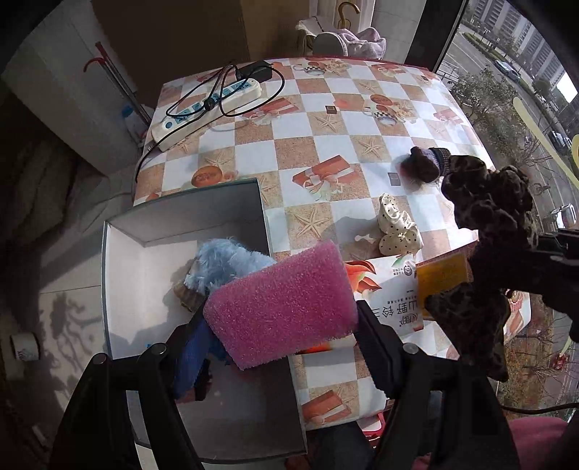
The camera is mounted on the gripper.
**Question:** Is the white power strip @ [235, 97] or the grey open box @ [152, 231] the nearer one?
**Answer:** The grey open box.

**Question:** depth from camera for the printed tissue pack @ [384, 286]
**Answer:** 21.8 centimeters.

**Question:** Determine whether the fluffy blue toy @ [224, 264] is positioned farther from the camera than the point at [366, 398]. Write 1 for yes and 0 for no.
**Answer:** 0

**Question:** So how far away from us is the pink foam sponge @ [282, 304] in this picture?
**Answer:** 9.5 centimeters.

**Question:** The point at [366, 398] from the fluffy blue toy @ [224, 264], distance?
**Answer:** 25.7 centimeters.

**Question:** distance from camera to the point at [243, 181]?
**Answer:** 21.6 centimeters.

